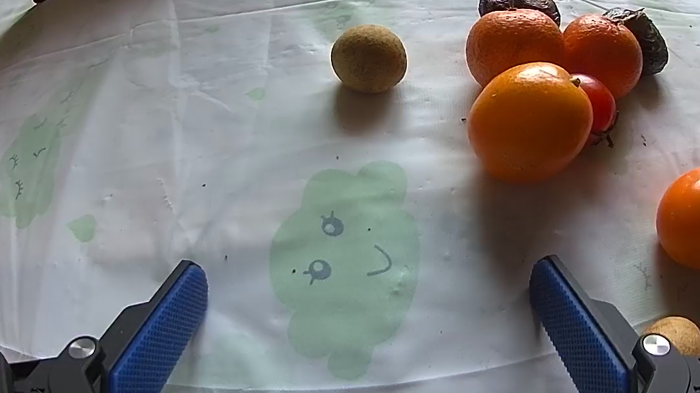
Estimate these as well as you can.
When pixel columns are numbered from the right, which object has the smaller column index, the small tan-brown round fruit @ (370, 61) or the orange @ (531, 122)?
the orange
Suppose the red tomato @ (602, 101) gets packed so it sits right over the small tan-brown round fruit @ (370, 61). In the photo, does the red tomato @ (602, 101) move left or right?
left
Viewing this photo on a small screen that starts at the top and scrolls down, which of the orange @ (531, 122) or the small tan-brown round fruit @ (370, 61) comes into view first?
the small tan-brown round fruit
